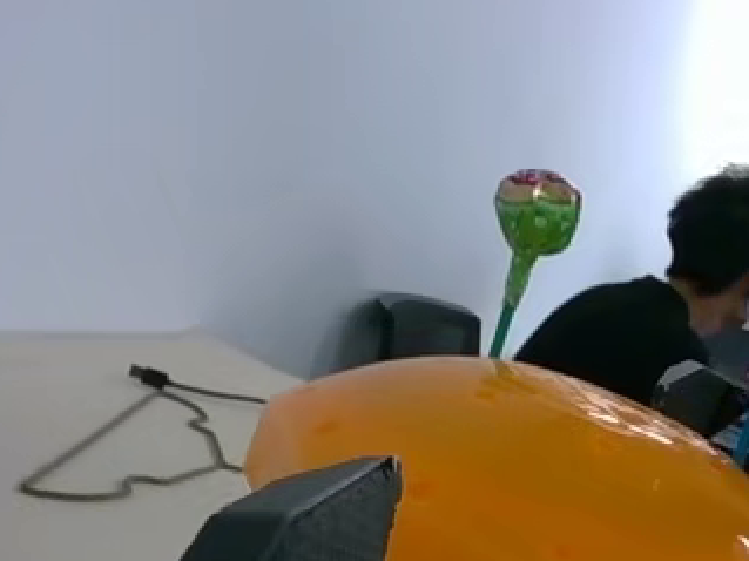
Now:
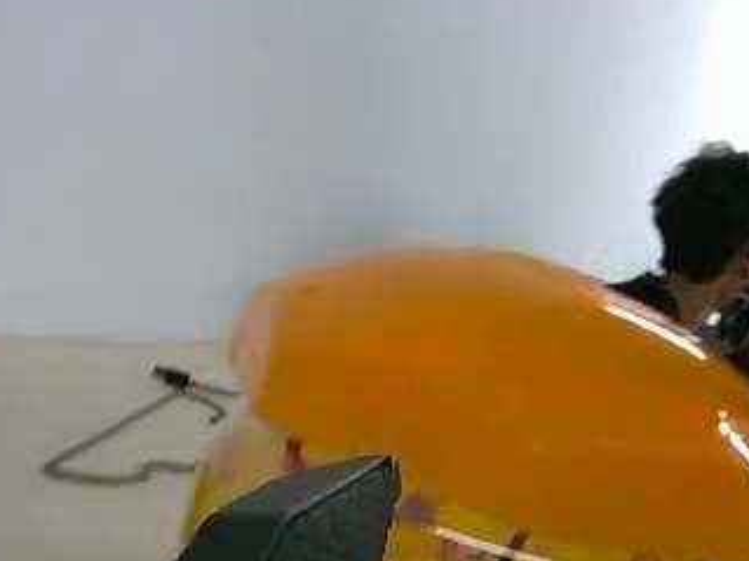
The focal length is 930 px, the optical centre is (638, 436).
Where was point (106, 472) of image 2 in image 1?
[86, 491]
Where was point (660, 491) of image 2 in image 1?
out of view
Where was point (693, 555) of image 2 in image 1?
out of view
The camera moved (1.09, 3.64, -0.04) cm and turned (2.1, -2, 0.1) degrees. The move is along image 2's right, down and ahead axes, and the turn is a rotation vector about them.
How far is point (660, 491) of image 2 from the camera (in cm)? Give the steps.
Match in image 1: out of view, so can't triangulate
Depth by eye ≈ 17.4 cm
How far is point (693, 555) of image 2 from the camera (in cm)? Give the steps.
Match in image 1: out of view, so can't triangulate
Depth by eye ≈ 18.0 cm
